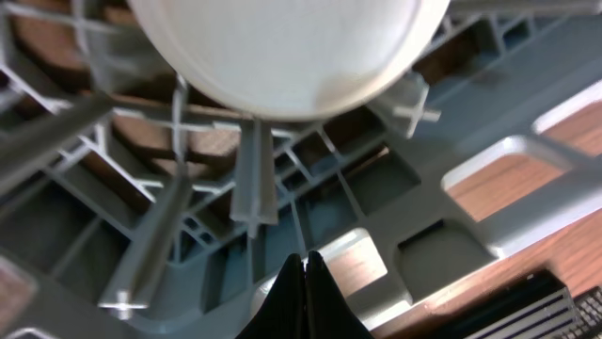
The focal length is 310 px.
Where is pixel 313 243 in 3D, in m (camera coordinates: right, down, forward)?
(0.008, 0.038, 0.153)

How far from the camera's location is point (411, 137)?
0.160 meters

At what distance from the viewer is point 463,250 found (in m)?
0.111

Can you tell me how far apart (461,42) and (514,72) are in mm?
32

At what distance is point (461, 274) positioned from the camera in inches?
4.19

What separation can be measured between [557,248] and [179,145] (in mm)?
302

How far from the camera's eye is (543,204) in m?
0.105

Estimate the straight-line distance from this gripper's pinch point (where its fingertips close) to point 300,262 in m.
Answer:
0.013

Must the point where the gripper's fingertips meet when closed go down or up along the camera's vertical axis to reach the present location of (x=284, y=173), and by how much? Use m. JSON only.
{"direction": "up", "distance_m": 0.032}

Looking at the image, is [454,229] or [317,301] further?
[454,229]

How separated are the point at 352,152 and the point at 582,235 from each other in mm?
224

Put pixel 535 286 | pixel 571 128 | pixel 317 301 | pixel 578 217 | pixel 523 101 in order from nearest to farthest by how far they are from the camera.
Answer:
pixel 317 301 → pixel 578 217 → pixel 523 101 → pixel 571 128 → pixel 535 286

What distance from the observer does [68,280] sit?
0.487 ft

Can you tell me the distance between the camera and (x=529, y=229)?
0.102 meters

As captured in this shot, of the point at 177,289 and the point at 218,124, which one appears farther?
the point at 177,289

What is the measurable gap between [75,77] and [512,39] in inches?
8.74

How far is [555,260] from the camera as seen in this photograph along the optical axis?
0.842 ft

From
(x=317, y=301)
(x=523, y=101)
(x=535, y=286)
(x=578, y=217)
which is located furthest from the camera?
(x=535, y=286)

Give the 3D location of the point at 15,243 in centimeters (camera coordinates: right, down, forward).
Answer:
(-12.8, 3.4, 13.7)

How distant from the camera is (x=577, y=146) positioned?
204 millimetres

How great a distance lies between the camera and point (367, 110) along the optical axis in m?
0.172

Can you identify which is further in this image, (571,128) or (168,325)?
(571,128)

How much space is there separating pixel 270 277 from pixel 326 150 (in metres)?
0.077

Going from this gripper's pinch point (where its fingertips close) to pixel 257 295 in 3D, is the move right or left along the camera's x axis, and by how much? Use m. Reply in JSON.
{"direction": "left", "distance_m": 0.019}

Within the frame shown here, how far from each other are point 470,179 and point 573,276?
6.55 inches

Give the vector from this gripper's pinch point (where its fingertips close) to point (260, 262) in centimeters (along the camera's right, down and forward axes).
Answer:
(-2.0, 1.6, 7.0)

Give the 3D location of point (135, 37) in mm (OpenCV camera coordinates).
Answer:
(-74, -59, 137)
